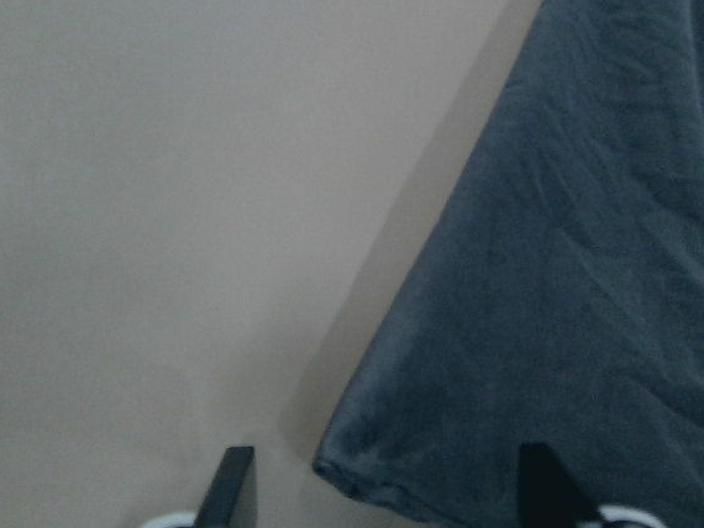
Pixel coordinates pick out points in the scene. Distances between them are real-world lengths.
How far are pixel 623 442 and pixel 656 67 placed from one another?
16.3 cm

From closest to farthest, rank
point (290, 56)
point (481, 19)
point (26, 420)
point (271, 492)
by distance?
point (26, 420)
point (271, 492)
point (290, 56)
point (481, 19)

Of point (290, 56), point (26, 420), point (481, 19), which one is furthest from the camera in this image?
point (481, 19)

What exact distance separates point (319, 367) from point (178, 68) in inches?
3.93

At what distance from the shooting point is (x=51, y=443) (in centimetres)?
14.0

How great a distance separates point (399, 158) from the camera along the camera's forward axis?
0.657 ft

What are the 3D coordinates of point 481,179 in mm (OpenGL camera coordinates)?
(47, 31, -208)

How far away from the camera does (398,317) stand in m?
0.181

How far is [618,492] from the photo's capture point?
0.187m

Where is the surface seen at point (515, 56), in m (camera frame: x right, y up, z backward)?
(0.067, 0.085, -0.234)

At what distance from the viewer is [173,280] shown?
0.523ft

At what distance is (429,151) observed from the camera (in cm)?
20.6

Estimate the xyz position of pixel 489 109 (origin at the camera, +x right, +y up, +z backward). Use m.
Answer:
(0.053, 0.060, -0.221)

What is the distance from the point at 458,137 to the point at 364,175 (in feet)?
0.144

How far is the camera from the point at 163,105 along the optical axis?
16.8cm

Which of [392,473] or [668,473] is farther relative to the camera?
[668,473]

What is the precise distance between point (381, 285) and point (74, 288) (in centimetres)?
9.0

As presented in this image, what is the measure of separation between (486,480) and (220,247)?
0.107 m

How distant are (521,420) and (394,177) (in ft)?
0.296

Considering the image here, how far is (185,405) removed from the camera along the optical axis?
0.155m

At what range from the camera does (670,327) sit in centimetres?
21.2

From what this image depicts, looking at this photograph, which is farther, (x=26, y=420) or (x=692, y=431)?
(x=692, y=431)

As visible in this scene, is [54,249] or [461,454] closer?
[54,249]
